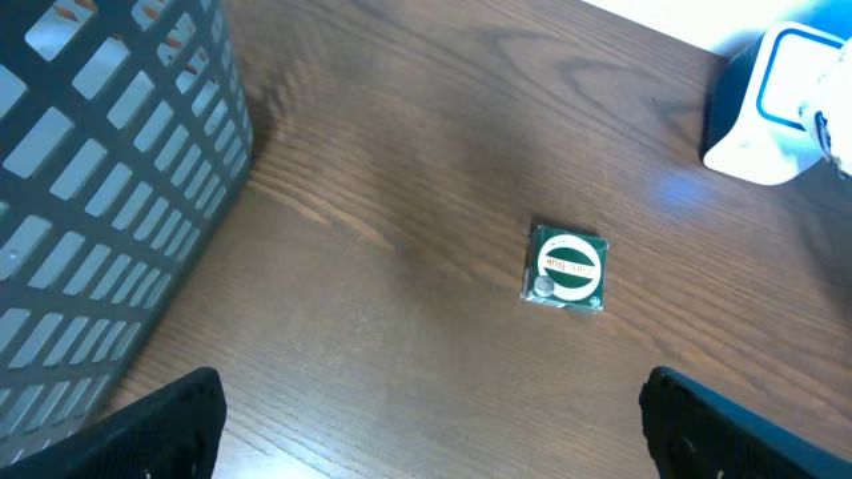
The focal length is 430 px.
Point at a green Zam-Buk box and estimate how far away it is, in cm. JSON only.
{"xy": [566, 254], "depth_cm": 36.6}
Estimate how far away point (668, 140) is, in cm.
44.4
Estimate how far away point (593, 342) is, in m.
0.375
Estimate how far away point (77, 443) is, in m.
0.064
